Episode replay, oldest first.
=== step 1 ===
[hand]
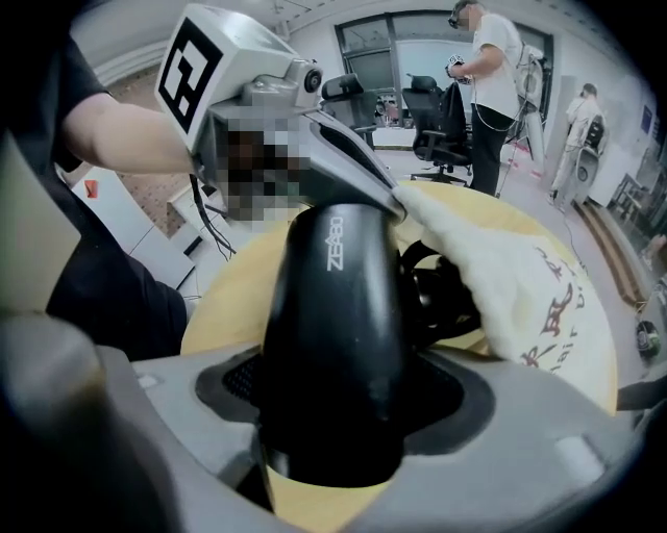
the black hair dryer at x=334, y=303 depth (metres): 0.09
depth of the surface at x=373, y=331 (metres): 0.09
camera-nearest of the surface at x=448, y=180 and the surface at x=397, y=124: surface at x=448, y=180
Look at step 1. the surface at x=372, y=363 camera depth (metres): 0.08
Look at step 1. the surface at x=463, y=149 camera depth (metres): 1.08
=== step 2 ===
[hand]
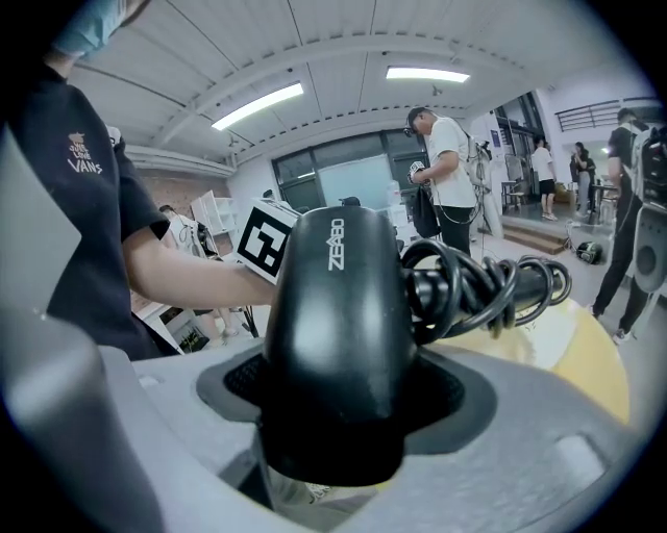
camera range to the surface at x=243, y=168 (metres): 3.05
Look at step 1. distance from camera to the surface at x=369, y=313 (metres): 0.09
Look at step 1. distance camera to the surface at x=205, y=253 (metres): 1.61
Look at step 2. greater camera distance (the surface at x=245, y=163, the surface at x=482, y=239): surface at x=245, y=163
